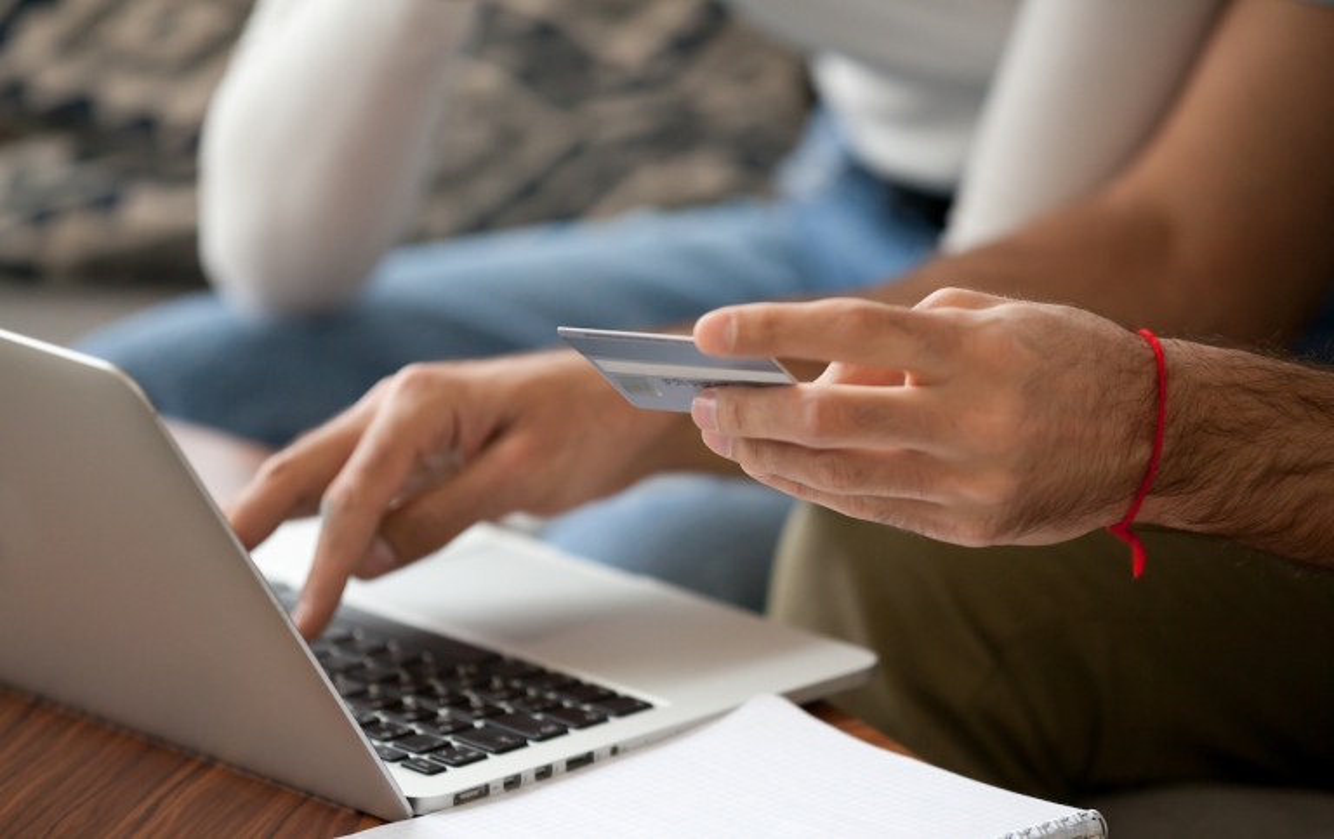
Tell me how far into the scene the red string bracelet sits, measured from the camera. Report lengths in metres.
Roughly 0.815 metres.
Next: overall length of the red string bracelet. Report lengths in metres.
0.088 metres or so.
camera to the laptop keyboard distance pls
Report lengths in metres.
Estimated at 0.906 metres.
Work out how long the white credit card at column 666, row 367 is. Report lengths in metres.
Approximately 0.083 metres.
